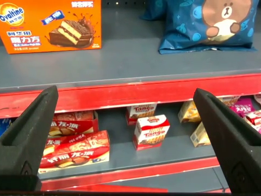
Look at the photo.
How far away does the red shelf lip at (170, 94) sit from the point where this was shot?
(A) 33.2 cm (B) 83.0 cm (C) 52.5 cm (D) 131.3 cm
(A)
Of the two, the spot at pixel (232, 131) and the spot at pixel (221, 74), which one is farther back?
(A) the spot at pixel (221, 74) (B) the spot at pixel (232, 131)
(A)
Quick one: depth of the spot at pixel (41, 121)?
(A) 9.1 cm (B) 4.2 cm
(A)
